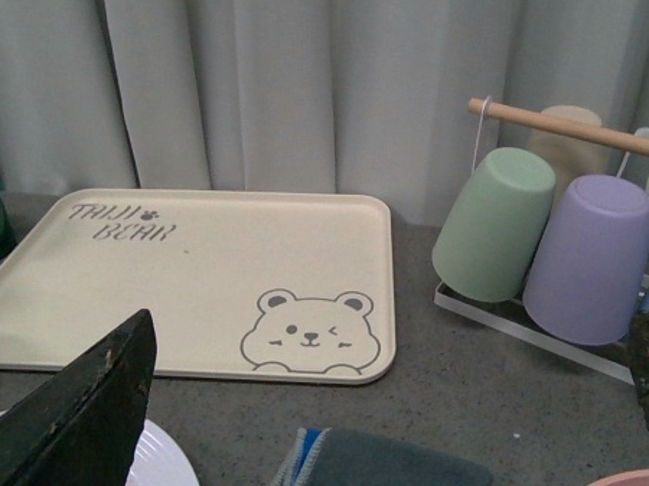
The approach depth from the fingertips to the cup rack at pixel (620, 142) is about 0.336 metres.
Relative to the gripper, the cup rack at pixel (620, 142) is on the right.
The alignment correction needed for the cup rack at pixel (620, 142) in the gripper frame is 0.218 metres to the right and 0.119 metres down.
